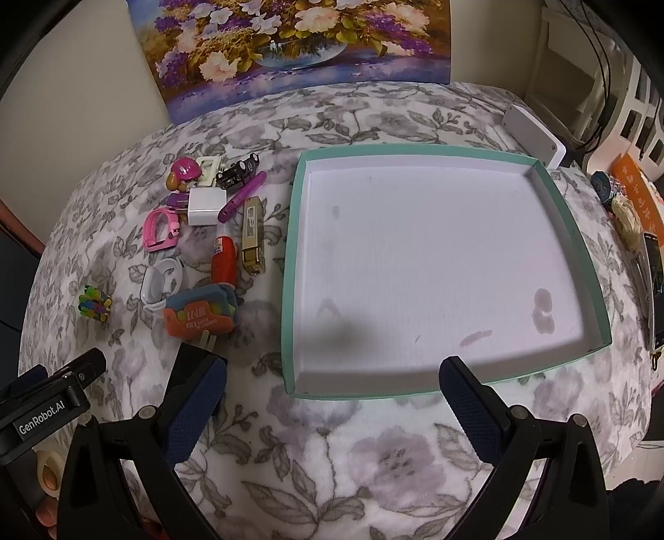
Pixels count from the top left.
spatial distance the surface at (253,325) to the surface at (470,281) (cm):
18
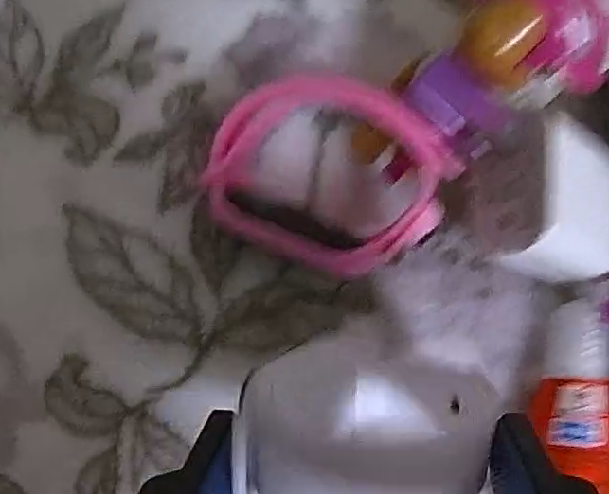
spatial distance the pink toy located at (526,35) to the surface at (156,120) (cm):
11
